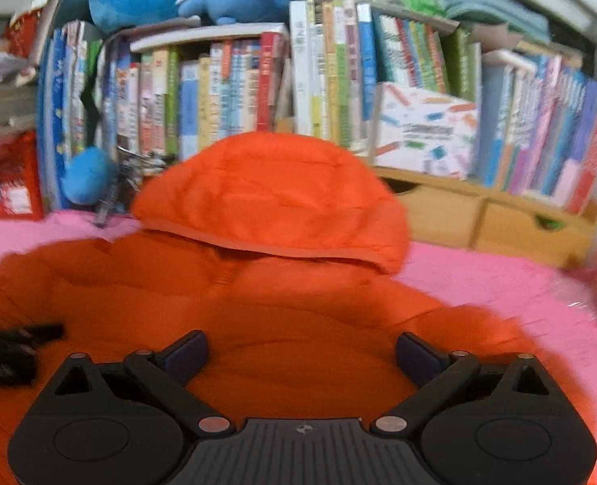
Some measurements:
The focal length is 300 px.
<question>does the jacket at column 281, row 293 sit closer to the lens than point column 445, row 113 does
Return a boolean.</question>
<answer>true</answer>
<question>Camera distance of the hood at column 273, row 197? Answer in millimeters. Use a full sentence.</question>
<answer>In camera coordinates, the hood at column 273, row 197 has a depth of 255 mm.</answer>
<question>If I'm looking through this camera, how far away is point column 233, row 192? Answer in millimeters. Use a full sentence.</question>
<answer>The range from the camera to point column 233, row 192 is 264 mm.</answer>
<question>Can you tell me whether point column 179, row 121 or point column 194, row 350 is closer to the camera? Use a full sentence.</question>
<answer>Weighing point column 179, row 121 against point column 194, row 350 for camera distance, the nearer is point column 194, row 350.</answer>
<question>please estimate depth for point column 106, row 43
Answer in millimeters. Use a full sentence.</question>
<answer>Measured from the camera, point column 106, row 43 is 266 mm away.</answer>
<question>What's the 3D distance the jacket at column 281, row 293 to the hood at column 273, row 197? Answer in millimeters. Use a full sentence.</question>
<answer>The direct distance between the jacket at column 281, row 293 and the hood at column 273, row 197 works out to 107 mm.</answer>
